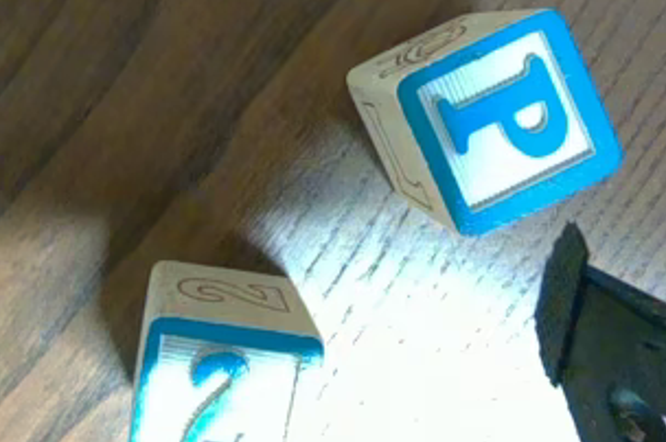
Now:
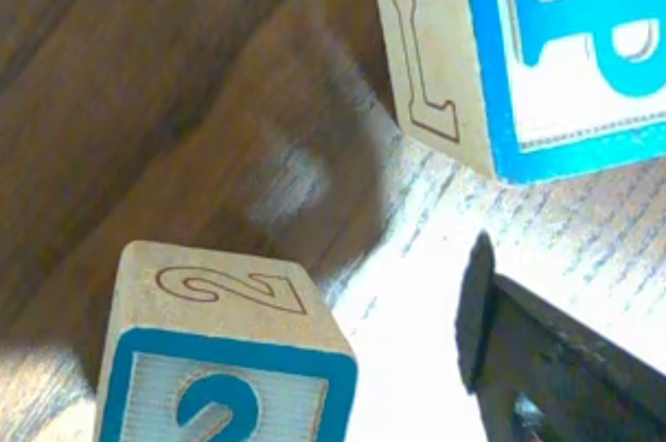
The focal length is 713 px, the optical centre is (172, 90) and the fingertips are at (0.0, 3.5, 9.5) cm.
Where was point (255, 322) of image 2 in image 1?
[249, 315]
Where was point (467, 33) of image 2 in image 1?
[413, 141]
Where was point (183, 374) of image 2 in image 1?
[196, 352]
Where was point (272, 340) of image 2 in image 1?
[261, 326]
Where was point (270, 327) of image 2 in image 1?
[260, 318]
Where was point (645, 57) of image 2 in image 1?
[543, 127]
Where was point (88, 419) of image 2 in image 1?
[126, 401]
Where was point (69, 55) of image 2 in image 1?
[111, 118]
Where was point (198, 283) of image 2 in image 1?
[208, 289]
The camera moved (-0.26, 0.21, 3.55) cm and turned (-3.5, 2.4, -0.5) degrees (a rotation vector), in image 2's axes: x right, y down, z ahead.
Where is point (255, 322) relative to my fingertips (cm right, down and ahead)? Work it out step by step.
Same point in image 1: (249, 315)
Lens distortion: small
Corrected for the turn = (249, 315) rotated by (3.5, -2.4, 0.5) degrees = (216, 268)
Disparity in y = 268 - 322 = -54 px
Pixels from centre = 268 - 90 = 178 px
Depth = (focal length * move down - pixels from centre * move ahead) / disparity = (713 * 0.21 - 178 * 3.55) / (-54) = (149.73 - 631.9) / (-54) = -482.17 / (-54) = 8.9 cm
Right of the camera = (x - centre x) * depth / focal length = (255 - 172) * 8.9 / 713 = 1.0 cm
Down from the camera = (y - centre y) * depth / focal length = (322 - 90) * 8.9 / 713 = 2.9 cm
From the fingertips = (right, down, depth) - fingertips = (1.0, 2.9, 8.9) - (0.0, 3.5, 9.5) = (1.0, -0.6, -0.6) cm
Is that point where the fingertips would close? yes
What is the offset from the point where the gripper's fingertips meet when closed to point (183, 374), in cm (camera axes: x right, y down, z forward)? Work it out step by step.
Same point in image 1: (196, 352)
Lens distortion: small
Corrected for the turn = (196, 352) rotated by (3.5, -2.4, 0.5) degrees = (164, 304)
Disparity in y = 304 - 374 = -70 px
Pixels from centre = 304 - 90 = 214 px
Depth = (focal length * move down - pixels from centre * move ahead) / disparity = (713 * 0.21 - 214 * 3.55) / (-70) = (149.73 - 759.7) / (-70) = -609.97 / (-70) = 8.7 cm
Right of the camera = (x - centre x) * depth / focal length = (183 - 172) * 8.7 / 713 = 0.1 cm
Down from the camera = (y - centre y) * depth / focal length = (374 - 90) * 8.7 / 713 = 3.5 cm
From the fingertips = (right, down, depth) - fingertips = (0.1, 3.5, 8.7) - (0.0, 3.5, 9.5) = (0.1, 0.0, -0.8) cm
Is that point where the fingertips would close? yes
